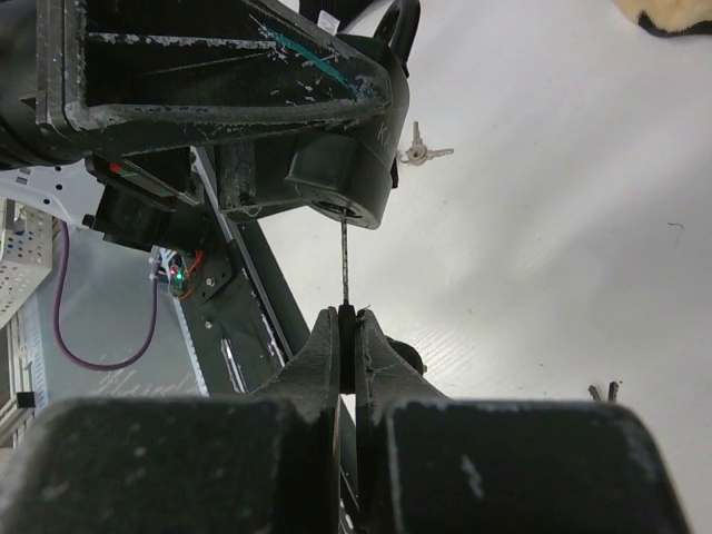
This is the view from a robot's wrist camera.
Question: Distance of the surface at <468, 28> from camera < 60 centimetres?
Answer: yes

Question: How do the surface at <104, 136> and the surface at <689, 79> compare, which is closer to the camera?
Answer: surface at <104, 136>

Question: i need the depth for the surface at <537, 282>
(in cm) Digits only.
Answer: 34.6

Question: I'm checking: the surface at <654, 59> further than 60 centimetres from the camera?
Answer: no

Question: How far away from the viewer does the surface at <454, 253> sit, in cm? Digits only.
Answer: 39.0

